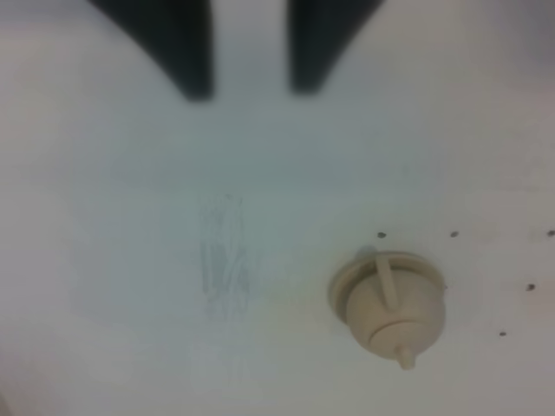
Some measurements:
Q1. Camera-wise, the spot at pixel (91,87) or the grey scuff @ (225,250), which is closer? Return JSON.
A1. {"value": "spot at pixel (91,87)"}

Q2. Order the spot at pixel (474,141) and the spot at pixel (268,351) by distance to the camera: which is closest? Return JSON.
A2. {"value": "spot at pixel (474,141)"}

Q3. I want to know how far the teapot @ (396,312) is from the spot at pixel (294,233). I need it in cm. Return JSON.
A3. {"value_cm": 11.0}

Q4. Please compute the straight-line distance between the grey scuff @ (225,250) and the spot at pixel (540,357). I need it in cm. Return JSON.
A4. {"value_cm": 38.1}

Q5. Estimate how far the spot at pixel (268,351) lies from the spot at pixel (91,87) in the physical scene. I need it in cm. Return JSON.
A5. {"value_cm": 33.4}

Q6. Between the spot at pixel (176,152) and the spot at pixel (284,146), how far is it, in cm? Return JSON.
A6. {"value_cm": 8.5}

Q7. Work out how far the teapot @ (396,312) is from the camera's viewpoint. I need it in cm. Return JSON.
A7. {"value_cm": 44.6}

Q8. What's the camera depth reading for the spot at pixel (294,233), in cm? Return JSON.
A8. {"value_cm": 47.2}

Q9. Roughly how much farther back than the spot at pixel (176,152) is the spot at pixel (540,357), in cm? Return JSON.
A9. {"value_cm": 17.7}

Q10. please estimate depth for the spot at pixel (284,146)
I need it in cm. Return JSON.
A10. {"value_cm": 41.6}

